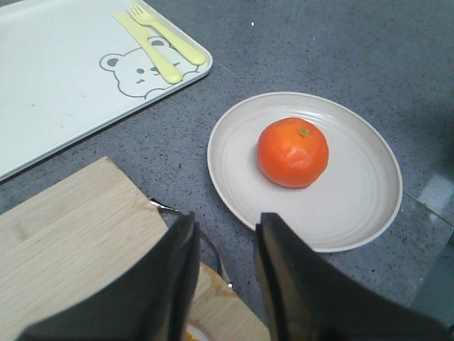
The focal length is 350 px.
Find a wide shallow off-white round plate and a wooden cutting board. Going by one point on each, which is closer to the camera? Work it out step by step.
Wide shallow off-white round plate: at (341, 212), depth ≈ 35.3 cm
Wooden cutting board: at (69, 239), depth ≈ 29.2 cm
Compare the depths: 29.2 < 35.3
Answer: wooden cutting board
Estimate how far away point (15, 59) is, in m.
0.439
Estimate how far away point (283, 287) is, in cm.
8.6
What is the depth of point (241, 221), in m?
0.338
